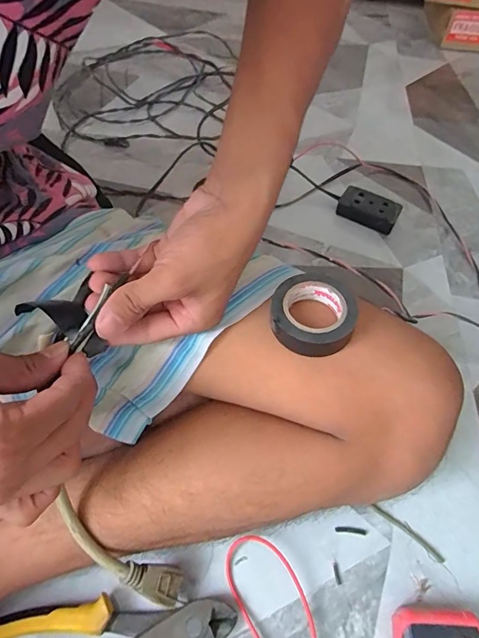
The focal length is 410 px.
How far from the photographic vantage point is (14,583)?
29.9 cm

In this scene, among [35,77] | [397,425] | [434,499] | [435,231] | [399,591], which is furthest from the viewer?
[435,231]

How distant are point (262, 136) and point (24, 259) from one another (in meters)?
0.19

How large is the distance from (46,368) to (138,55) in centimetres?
75.4

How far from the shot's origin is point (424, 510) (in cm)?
36.5

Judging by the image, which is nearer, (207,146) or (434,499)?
(434,499)

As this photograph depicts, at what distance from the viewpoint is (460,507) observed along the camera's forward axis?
0.37 metres

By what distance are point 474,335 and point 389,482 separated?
0.24 m

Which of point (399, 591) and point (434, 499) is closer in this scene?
point (399, 591)

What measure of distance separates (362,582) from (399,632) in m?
0.04

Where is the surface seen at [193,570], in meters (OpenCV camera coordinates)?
(-0.036, 0.197, 0.336)

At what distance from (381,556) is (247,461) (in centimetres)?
16.1

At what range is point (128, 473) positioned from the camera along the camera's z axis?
290 mm

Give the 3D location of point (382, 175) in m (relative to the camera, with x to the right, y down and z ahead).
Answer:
(0.216, -0.217, 0.610)

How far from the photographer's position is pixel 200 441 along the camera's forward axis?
0.29 m

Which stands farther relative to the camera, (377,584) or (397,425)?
(377,584)

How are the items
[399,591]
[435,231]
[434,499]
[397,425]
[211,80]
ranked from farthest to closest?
1. [211,80]
2. [435,231]
3. [434,499]
4. [399,591]
5. [397,425]

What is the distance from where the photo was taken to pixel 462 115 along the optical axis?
70.9 centimetres

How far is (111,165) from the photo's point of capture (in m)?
0.61

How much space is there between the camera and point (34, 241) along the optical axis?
32.1 cm

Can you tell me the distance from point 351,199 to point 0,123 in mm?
423

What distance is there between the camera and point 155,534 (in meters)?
0.28

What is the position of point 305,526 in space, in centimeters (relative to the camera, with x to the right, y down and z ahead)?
(5.5, 17.1, 35.2)
